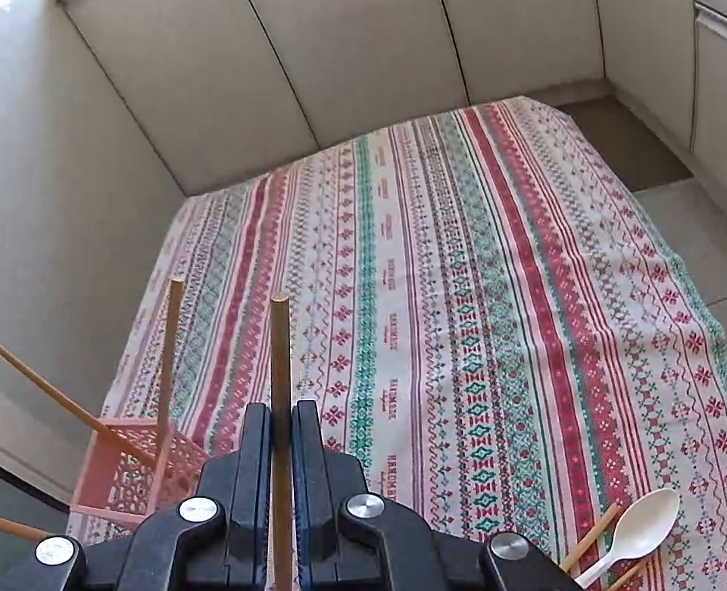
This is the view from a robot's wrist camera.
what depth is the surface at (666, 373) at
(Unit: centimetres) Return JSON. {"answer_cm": 30.6}
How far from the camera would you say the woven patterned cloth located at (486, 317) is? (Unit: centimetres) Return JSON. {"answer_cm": 40.1}
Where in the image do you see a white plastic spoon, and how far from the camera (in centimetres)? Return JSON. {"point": [641, 525], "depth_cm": 24.0}
